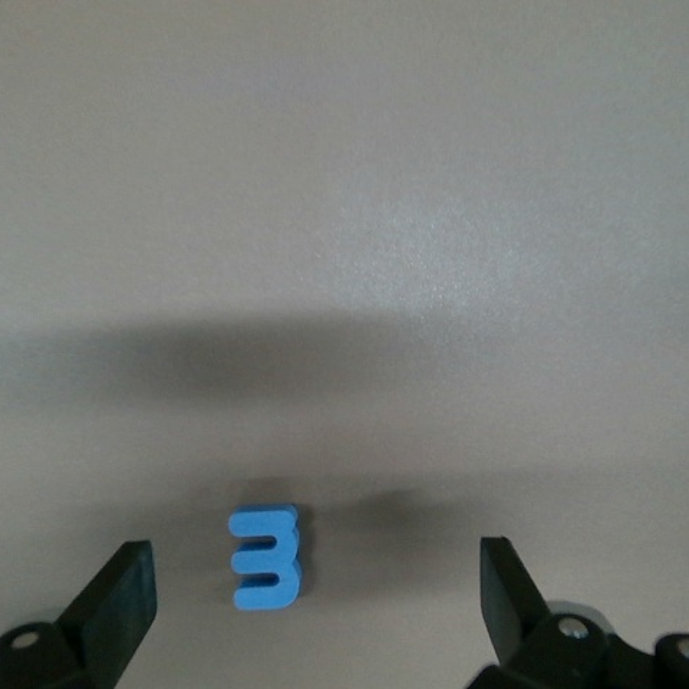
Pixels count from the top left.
- the small blue digit len (inches): 1.5
- the small blue digit depth from viewpoint (inches): 7.9
- width across the small blue digit (inches): 0.9
